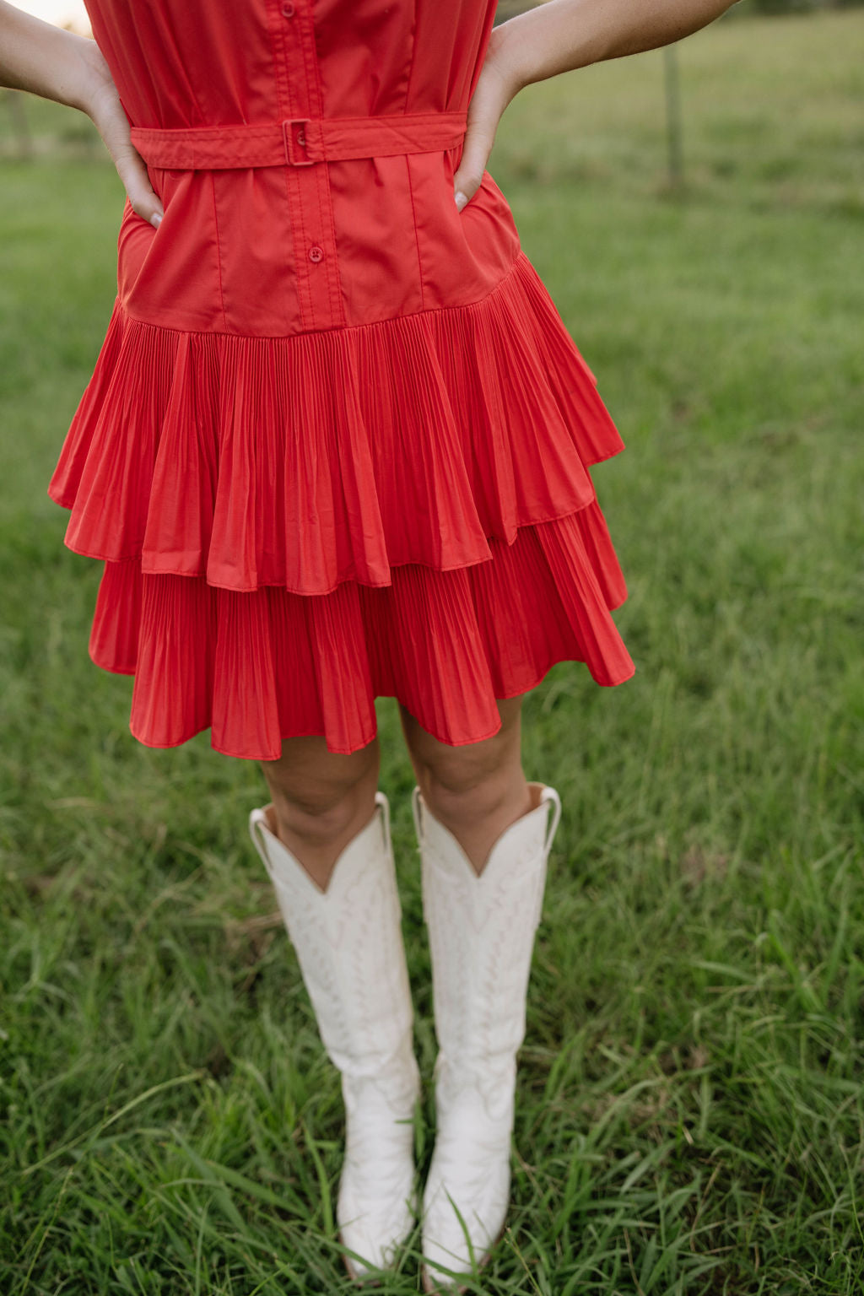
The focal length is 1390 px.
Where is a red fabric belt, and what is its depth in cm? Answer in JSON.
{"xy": [299, 140], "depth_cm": 106.4}
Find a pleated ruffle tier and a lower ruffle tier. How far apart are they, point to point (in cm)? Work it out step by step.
Pleated ruffle tier: at (343, 521), depth ≈ 114.4 cm
Lower ruffle tier: at (362, 645), depth ≈ 120.7 cm
Offset across the image ≈ 10.2 cm
Depth offset = 120.7 - 114.4 = 6.3 cm
Distance = √(offset across the image² + depth offset²) = √(10.2² + 6.3²) = 12.0 cm
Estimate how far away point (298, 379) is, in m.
1.106
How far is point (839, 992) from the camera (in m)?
1.583
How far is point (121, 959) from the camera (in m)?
1.724
